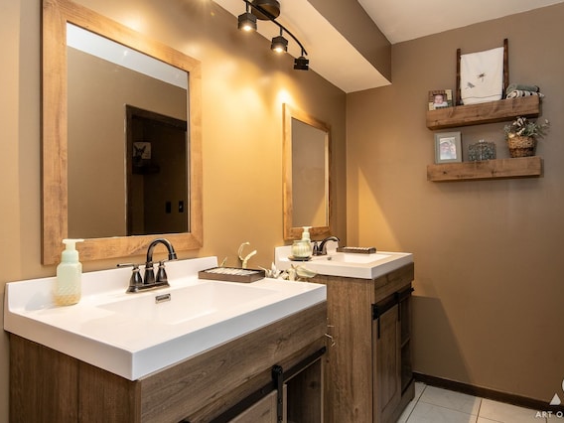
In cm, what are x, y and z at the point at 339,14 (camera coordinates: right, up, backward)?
(33, 114, -208)

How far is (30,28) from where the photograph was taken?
3.67ft

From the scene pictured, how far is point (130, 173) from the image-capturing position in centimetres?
143

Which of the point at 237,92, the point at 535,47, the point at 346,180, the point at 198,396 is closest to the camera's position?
the point at 198,396

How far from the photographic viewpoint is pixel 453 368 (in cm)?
262

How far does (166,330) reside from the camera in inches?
32.5

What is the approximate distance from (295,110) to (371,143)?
0.91 metres

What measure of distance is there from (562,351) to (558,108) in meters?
1.57

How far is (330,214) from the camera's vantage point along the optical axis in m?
2.77

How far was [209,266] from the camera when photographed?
5.50 ft

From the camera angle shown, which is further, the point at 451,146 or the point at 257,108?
the point at 451,146

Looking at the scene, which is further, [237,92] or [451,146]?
[451,146]

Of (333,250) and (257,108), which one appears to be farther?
(333,250)

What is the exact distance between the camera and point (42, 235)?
44.6 inches

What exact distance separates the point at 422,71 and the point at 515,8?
68 centimetres

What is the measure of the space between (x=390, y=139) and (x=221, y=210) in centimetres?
173

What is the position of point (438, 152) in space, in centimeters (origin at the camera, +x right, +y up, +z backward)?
(117, 44, -266)

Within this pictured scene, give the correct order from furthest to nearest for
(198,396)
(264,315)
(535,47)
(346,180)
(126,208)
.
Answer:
(346,180)
(535,47)
(126,208)
(264,315)
(198,396)

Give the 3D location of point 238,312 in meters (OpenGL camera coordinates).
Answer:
(-0.12, -0.27, -0.97)

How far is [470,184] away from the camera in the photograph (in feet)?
8.47

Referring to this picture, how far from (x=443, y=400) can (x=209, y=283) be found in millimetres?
2019

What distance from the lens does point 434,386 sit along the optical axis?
2672 millimetres

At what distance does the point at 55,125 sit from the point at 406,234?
2.45 m
